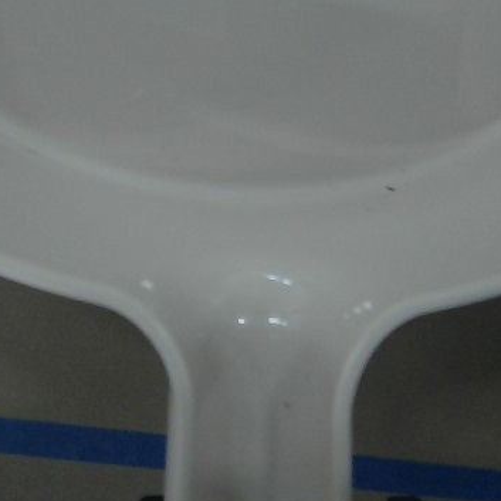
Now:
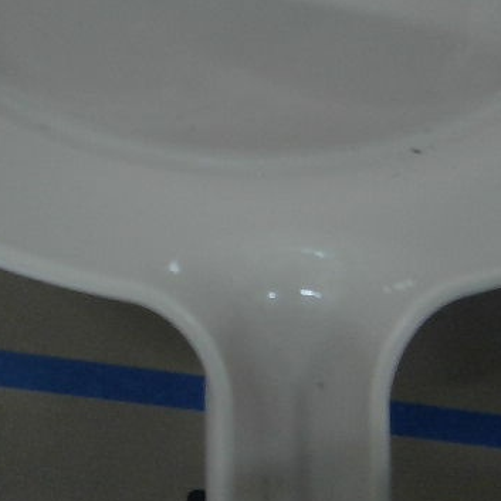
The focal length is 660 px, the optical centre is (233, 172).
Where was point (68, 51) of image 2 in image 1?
[34, 124]
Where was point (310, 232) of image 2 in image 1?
[270, 310]
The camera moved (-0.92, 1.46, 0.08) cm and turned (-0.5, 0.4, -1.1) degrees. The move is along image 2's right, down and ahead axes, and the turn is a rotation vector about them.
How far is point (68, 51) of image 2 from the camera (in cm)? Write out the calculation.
Match in image 1: (34, 124)
Lens distortion: small
Without the rotation = (34, 124) rotated by (0.5, -0.4, 1.1) degrees = (30, 114)
Disparity in y = 114 - 51 = 63 px
Pixels from centre = 114 - 172 = -58 px
Depth = (focal length · move down - pixels from centre · move ahead) / disparity = (660 · 1.46 - (-58) · 0.08) / 63 = (963.6 - (-4.64)) / 63 = 968.24 / 63 = 15.4 cm
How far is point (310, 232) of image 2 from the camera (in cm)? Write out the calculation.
Match in image 1: (270, 310)
Lens distortion: small
Without the rotation = (270, 310) rotated by (0.5, -0.4, 1.1) degrees = (263, 305)
Disparity in y = 305 - 232 = 73 px
Pixels from centre = 305 - 172 = 133 px
Depth = (focal length · move down - pixels from centre · move ahead) / disparity = (660 · 1.46 - 133 · 0.08) / 73 = (963.6 - 10.64) / 73 = 952.96 / 73 = 13.1 cm
